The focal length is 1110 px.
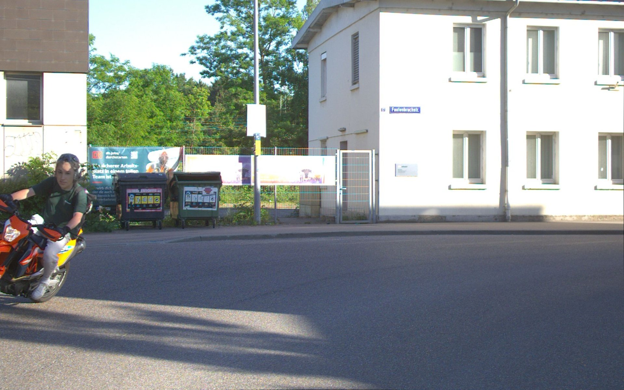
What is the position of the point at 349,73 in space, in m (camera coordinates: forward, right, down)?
(36.40, 1.28, -3.82)

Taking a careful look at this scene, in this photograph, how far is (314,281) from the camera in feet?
51.8

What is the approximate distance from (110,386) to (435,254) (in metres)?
14.0

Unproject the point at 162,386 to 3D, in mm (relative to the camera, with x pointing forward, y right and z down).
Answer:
(8045, -1063, 1404)

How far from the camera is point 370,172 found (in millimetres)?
33224

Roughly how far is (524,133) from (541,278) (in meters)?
15.0

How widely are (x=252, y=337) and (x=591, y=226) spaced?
2328cm

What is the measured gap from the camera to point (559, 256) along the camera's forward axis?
21.6m

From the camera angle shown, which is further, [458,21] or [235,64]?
[235,64]

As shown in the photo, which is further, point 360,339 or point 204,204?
point 204,204

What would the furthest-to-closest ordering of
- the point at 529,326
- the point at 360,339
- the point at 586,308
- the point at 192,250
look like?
the point at 192,250, the point at 586,308, the point at 529,326, the point at 360,339

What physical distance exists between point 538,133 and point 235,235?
11.3 metres

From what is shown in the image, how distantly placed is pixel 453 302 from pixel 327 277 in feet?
9.84

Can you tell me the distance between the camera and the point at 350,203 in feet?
101

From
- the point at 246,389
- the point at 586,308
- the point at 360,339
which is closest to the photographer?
the point at 246,389

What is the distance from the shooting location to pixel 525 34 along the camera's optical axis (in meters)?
31.8

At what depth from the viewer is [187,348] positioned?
9.67 meters

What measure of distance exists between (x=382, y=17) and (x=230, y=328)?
867 inches

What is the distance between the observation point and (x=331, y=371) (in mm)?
8904

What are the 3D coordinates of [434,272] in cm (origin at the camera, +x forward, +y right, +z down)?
(1782, 199, 129)

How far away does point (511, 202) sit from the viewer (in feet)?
104

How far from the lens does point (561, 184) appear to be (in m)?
32.3

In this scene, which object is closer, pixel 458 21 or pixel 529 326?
pixel 529 326
